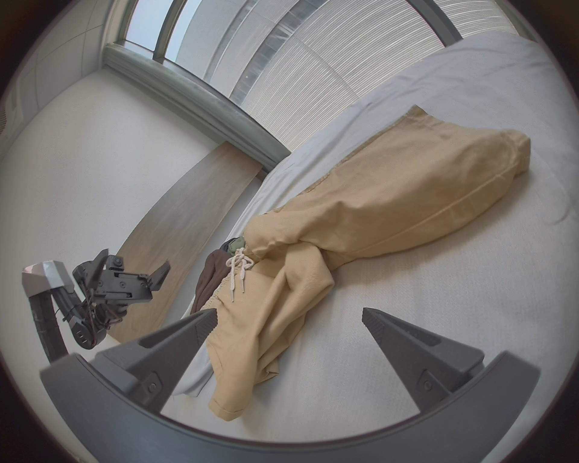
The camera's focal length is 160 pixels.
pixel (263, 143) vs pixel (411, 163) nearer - pixel (411, 163)
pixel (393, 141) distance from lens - 7.4 inches
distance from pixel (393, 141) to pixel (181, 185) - 42.9 inches
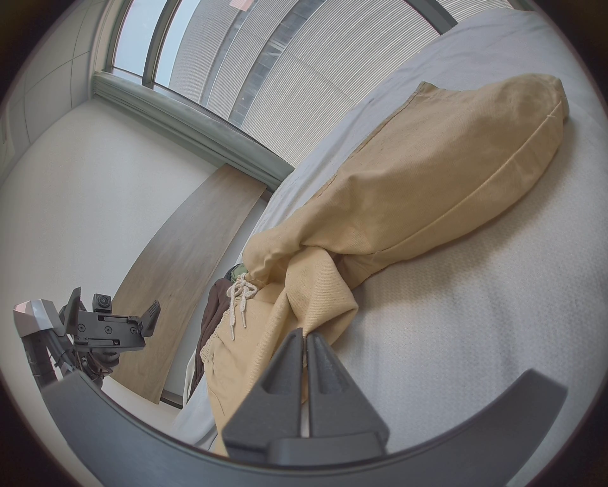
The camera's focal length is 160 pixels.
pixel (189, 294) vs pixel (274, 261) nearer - pixel (274, 261)
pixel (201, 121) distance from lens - 33.5 inches
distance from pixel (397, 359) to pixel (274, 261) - 4.2 inches
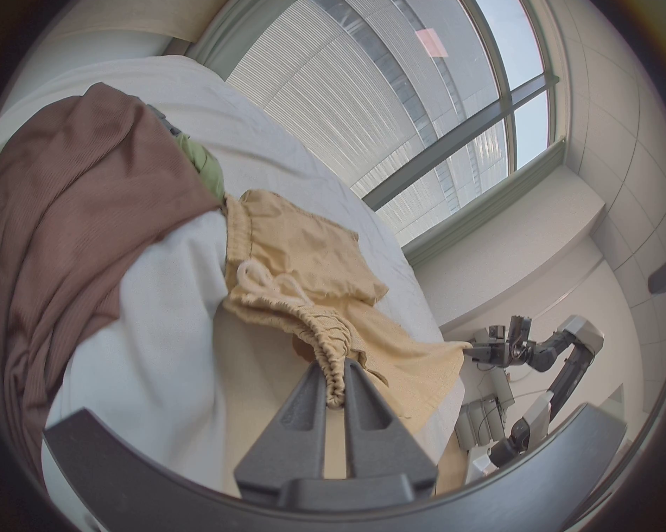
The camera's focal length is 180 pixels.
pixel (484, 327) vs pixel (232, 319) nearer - pixel (232, 319)
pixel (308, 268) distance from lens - 10.8 inches
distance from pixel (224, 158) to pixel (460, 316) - 89.8 inches
